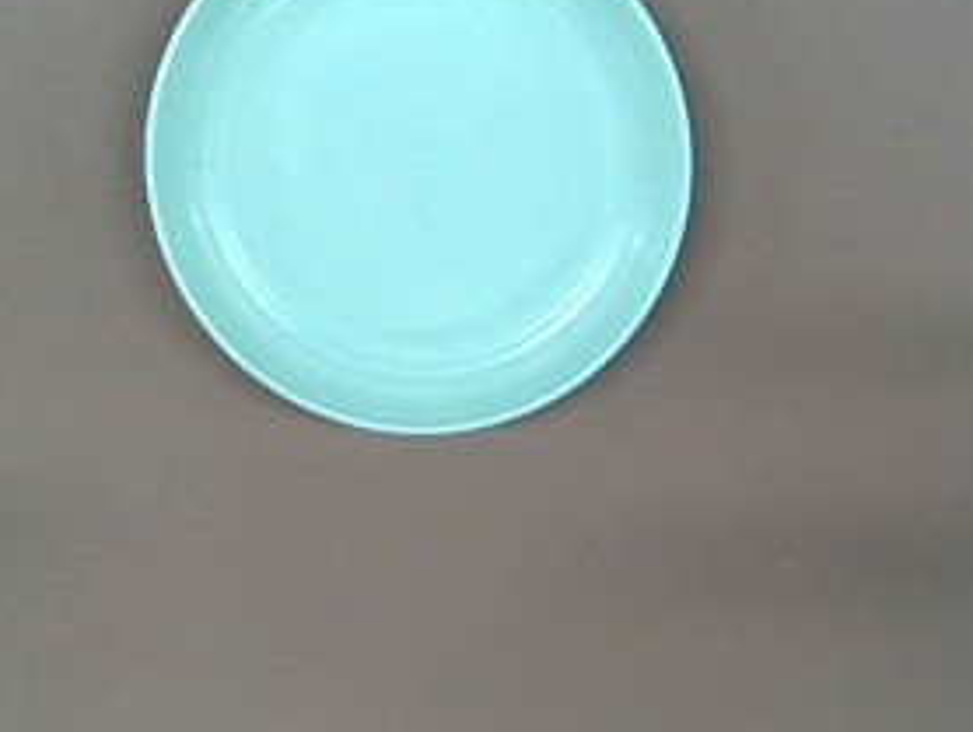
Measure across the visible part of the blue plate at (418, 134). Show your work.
Actual span ≈ 19.7 cm
Opposite edges: (148, 159), (691, 159)
Span in pixels = 691 − 148 = 543 px
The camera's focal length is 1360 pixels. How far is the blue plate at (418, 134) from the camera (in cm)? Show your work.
Depth = focal length × actual span / span in pixels = 1360 × 19.7 / 543 = 49.3 cm
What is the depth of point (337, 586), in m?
0.568
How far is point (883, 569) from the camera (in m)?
0.570
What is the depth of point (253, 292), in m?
0.520
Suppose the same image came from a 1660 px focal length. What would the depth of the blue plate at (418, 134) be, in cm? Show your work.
Depth = focal length × actual span / span in pixels = 1660 × 19.7 / 543 = 60.2 cm
